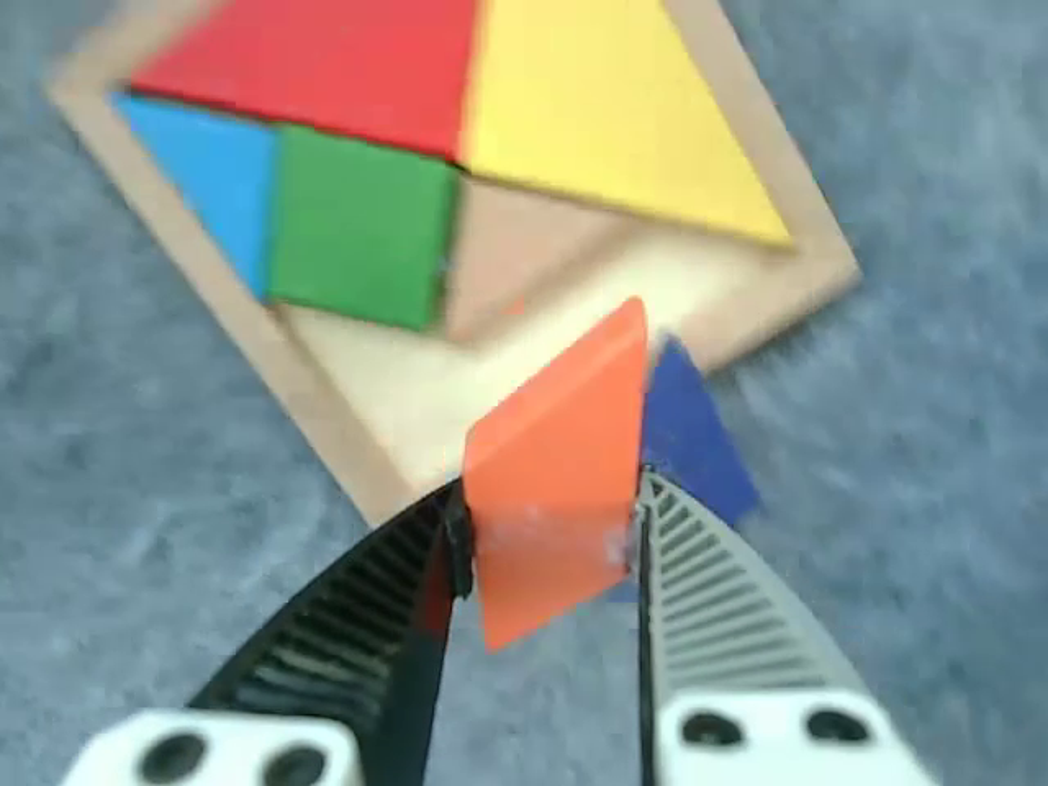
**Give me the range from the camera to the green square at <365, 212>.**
about 15.1 cm

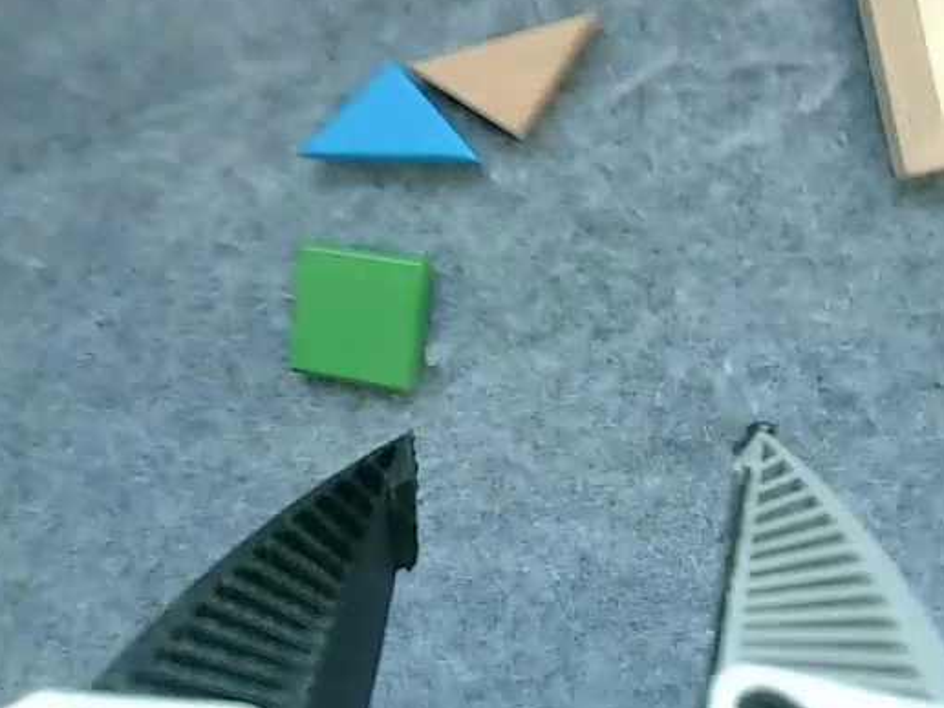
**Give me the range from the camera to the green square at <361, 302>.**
about 21.4 cm

